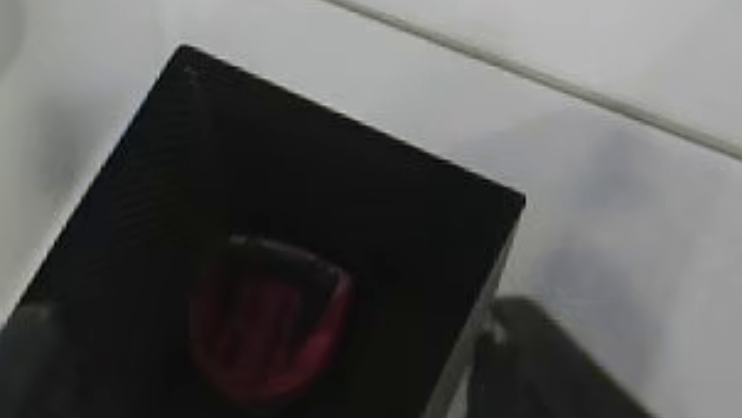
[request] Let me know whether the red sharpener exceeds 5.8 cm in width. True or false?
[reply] false
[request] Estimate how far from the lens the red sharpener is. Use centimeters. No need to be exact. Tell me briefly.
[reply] 30 cm.
